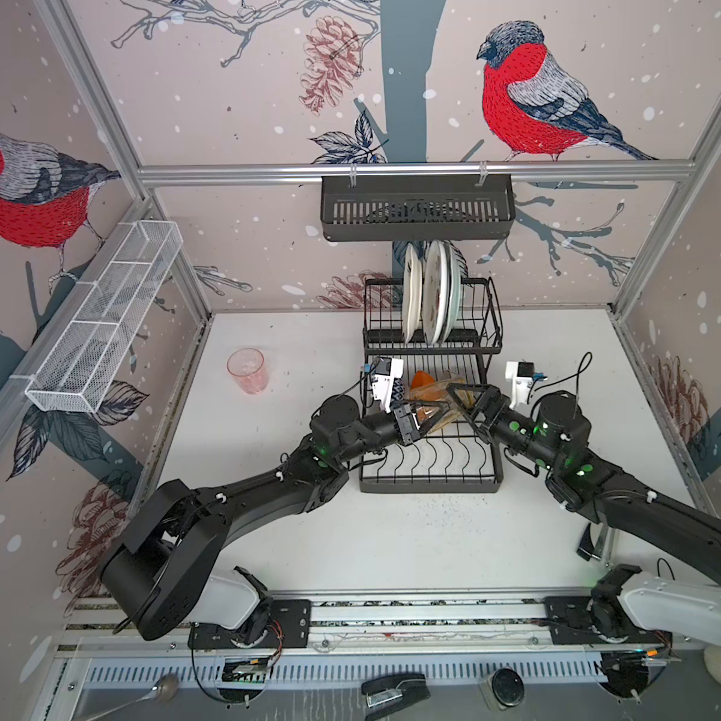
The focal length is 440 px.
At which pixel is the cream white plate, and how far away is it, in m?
(411, 301), 0.762 m
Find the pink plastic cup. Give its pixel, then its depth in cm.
(250, 374), 99.3 cm
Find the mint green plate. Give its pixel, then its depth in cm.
(440, 301), 75.3 cm
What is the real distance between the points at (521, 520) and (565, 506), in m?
0.28
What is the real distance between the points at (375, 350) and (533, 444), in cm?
32.4
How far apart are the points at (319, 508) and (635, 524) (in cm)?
42.4
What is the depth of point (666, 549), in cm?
52.2
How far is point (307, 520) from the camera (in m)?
0.87
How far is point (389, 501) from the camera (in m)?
0.89
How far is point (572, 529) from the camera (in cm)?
85.0
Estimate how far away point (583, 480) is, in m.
0.61
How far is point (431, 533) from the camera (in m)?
0.85
